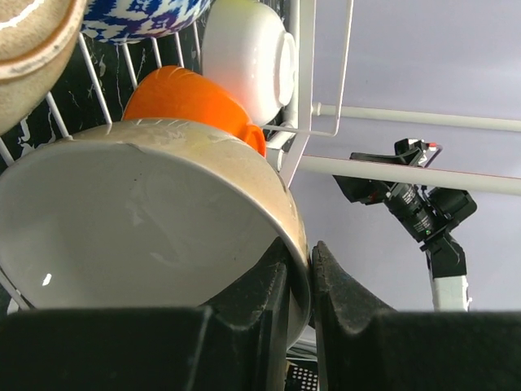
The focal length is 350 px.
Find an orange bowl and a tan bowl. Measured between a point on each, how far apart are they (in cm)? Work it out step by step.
Orange bowl: at (176, 94), depth: about 19.4 cm
Tan bowl: at (23, 32), depth: about 6.4 cm
Gap in the image plane: about 3.4 cm
Depth gap = 19.4 - 6.4 = 13.0 cm
Total distance = sqrt(gap in the image plane^2 + depth gap^2) = sqrt(3.4^2 + 13.0^2) = 13.4 cm
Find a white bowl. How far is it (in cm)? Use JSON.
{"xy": [247, 48], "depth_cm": 25.6}
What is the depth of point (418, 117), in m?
0.860
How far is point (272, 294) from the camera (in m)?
0.084
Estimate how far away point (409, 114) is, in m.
0.860
